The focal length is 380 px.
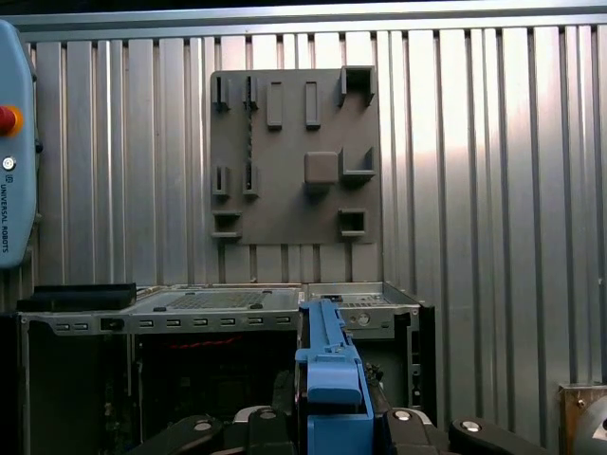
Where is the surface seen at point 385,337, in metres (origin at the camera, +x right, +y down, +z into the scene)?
(0.066, 0.085, 0.299)

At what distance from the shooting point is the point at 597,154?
46.3cm

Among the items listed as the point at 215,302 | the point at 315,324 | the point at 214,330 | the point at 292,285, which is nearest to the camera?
the point at 315,324

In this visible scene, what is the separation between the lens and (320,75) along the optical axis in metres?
0.458

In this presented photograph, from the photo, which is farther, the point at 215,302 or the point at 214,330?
the point at 215,302

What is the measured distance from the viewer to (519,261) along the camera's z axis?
0.463 m

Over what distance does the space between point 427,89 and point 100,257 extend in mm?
461

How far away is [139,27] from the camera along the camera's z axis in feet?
1.545

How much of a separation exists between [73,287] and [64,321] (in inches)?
1.79

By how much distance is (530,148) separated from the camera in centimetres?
46.4

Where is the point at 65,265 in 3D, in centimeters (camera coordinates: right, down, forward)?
(-29.9, 4.3, 46.9)

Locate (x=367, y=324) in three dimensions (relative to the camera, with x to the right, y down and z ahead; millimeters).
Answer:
(51, 74, 299)

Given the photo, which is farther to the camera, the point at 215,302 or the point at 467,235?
the point at 467,235

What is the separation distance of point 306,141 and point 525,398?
0.419 metres

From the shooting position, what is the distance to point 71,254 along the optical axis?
1.540 feet

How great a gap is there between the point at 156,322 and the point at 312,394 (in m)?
0.218

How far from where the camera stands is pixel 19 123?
42.7 cm

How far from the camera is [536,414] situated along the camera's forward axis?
46.2cm

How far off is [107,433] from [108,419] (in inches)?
0.67

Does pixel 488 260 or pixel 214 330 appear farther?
pixel 488 260

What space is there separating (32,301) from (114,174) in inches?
7.94

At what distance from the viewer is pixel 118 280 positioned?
0.468m

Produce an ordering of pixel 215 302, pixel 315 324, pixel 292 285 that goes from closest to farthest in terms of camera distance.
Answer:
pixel 315 324, pixel 215 302, pixel 292 285
